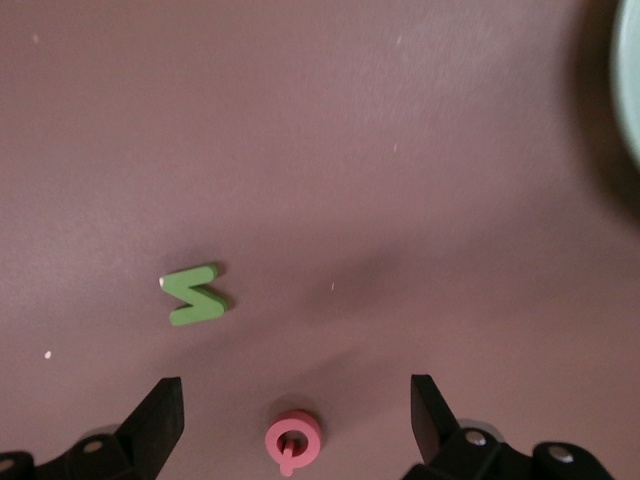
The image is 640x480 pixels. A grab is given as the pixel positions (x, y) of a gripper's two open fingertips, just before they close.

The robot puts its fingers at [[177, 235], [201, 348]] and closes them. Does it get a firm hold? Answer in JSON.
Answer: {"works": true}

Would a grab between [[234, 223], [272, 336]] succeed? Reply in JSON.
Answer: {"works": false, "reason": "misses"}

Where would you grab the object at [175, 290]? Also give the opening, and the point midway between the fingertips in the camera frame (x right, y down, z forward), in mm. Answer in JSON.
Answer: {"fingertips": [[176, 235], [209, 348]], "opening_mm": 67, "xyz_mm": [-72, 29, 217]}

